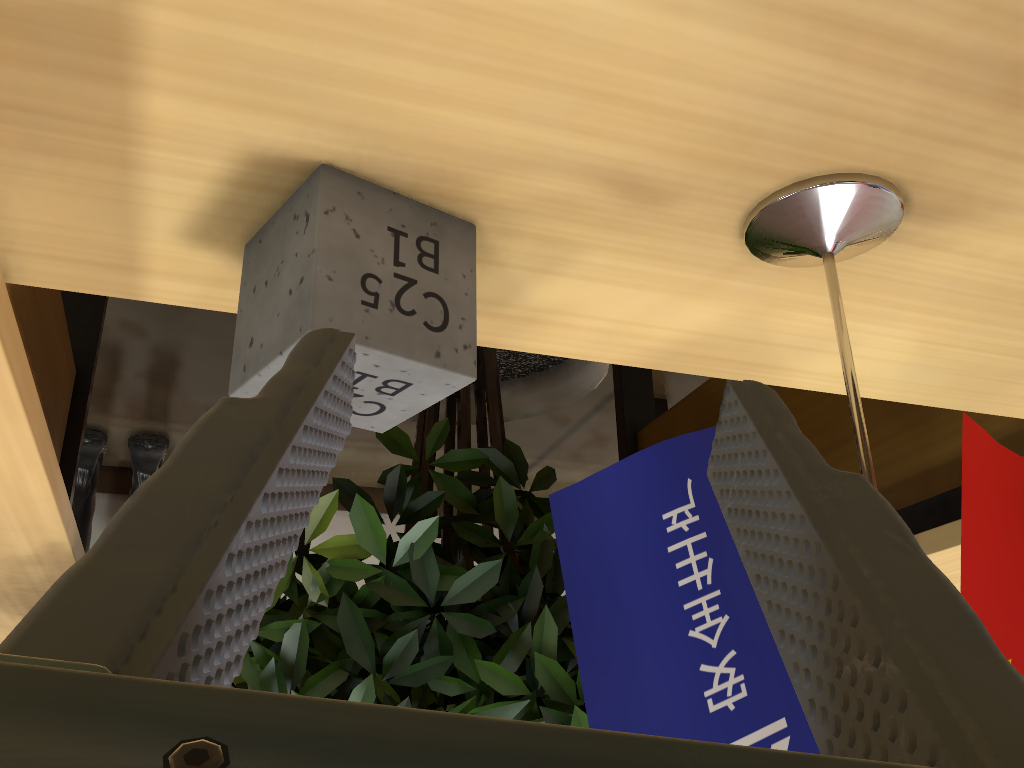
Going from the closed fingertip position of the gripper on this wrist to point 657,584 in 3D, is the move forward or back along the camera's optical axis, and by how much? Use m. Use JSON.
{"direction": "forward", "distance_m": 0.224}

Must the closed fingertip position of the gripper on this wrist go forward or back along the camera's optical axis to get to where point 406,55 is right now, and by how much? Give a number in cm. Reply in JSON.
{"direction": "forward", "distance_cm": 20.4}

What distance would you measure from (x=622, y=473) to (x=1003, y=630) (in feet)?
0.671

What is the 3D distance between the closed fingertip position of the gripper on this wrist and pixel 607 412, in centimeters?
241.7

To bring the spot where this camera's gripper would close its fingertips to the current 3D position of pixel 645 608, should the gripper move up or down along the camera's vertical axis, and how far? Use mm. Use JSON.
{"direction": "down", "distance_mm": 99}

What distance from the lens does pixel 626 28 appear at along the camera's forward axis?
400 millimetres

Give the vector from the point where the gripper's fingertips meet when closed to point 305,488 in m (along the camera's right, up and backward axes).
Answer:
(-0.042, -0.014, 0.043)

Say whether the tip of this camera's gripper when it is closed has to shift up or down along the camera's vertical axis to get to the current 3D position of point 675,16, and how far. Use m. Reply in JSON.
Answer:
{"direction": "up", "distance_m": 0.162}

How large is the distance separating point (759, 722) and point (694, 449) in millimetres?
130

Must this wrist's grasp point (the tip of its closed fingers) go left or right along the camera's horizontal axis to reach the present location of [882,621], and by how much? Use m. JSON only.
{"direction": "right", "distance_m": 0.042}

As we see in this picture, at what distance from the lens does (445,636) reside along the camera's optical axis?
798 millimetres

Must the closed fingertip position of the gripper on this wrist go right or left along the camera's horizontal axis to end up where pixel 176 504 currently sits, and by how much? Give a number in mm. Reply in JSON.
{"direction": "left", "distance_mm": 50}

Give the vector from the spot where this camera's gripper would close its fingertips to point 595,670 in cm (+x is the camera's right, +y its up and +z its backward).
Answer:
(3.3, -12.5, -21.1)

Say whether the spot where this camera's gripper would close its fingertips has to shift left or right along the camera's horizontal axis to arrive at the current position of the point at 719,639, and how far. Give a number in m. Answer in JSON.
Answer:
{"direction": "right", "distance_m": 0.090}

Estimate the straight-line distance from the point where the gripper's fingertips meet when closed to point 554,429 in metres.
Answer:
2.523

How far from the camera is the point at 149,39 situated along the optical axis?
0.401 metres

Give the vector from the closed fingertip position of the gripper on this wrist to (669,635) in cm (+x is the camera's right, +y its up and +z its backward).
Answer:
(6.7, -11.1, -21.6)

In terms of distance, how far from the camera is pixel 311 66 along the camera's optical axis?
418 mm

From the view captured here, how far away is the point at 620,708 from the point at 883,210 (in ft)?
1.006

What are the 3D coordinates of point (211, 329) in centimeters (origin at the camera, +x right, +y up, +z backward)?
(-68.1, 12.3, -209.4)
